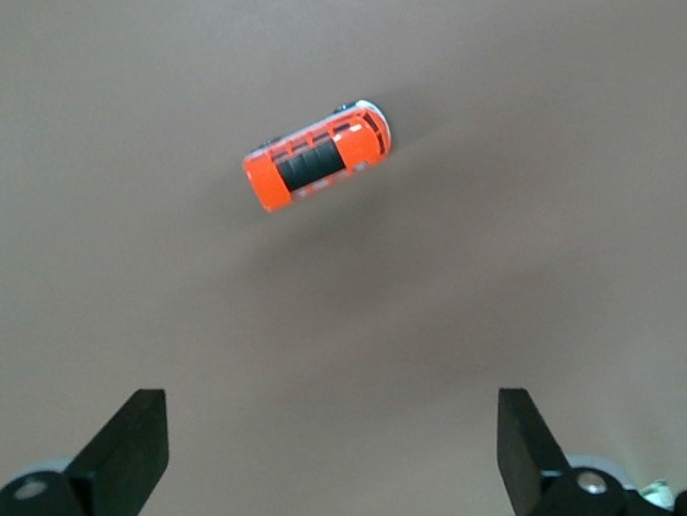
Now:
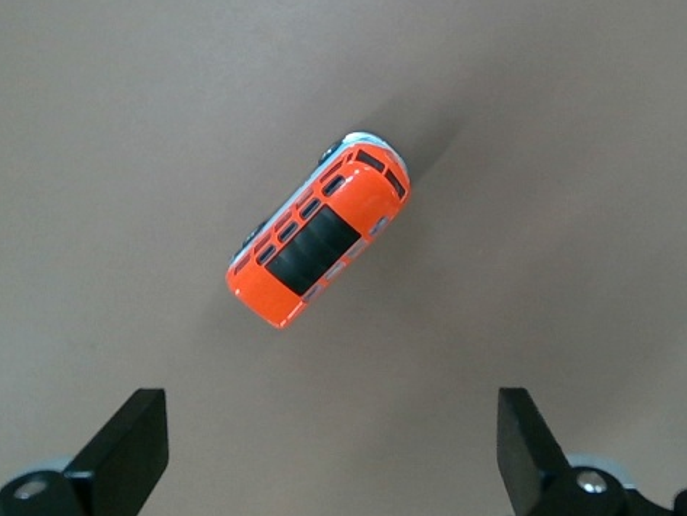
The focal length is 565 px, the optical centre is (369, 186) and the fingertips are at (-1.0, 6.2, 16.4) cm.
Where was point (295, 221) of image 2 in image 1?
[307, 141]
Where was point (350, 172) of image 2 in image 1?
[355, 124]
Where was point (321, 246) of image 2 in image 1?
[318, 165]
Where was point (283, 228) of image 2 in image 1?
[297, 144]
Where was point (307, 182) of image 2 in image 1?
[323, 120]
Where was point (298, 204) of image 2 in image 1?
[312, 132]
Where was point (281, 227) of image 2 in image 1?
[295, 142]
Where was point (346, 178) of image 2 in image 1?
[351, 127]
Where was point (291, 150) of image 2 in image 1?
[315, 97]
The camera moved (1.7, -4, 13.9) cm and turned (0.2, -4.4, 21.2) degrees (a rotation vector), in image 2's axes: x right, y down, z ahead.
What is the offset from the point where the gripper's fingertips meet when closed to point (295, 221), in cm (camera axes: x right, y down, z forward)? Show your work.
In image 1: (307, 141)
Lens distortion: small
Corrected for the turn = (307, 141) rotated by (-0.2, 4.4, -21.2) degrees = (338, 161)
Parallax in y = 161 - 221 = -60 px
Pixels from centre = 161 - 186 = -25 px
Depth = (focal length · move down - pixels from centre · move ahead) / parallax = (565 · (-4) - (-25) · 13.9) / (-60) = (-2260 - (-347.5)) / (-60) = -1912.5 / (-60) = 31.9 cm
Right of the camera = (x - centre x) · depth / focal length = (295 - 369) · 31.9 / 565 = -4.2 cm
Down from the camera = (y - centre y) · depth / focal length = (221 - 186) · 31.9 / 565 = 2.0 cm
Offset = (right, down, depth) - fingertips = (-4.2, 2.0, 31.9) - (-1.0, 6.2, 16.4) = (-3.2, -4.2, 15.5) cm
Between the fingers? no
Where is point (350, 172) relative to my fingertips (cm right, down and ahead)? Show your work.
In image 1: (355, 124)
Lens distortion: small
Corrected for the turn = (355, 124) rotated by (-0.2, 4.4, -21.2) degrees = (376, 127)
Parallax in y = 127 - 172 = -45 px
Pixels from centre = 127 - 186 = -59 px
Depth = (focal length · move down - pixels from centre · move ahead) / parallax = (565 · (-4) - (-59) · 13.9) / (-45) = (-2260 - (-820.1)) / (-45) = -1439.9 / (-45) = 32.0 cm
Right of the camera = (x - centre x) · depth / focal length = (350 - 369) · 32.0 / 565 = -1.1 cm
Down from the camera = (y - centre y) · depth / focal length = (172 - 186) · 32.0 / 565 = -0.8 cm
Offset = (right, down, depth) - fingertips = (-1.1, -0.8, 32.0) - (-1.0, 6.2, 16.4) = (-0.1, -7.0, 15.6) cm
Between the fingers? no
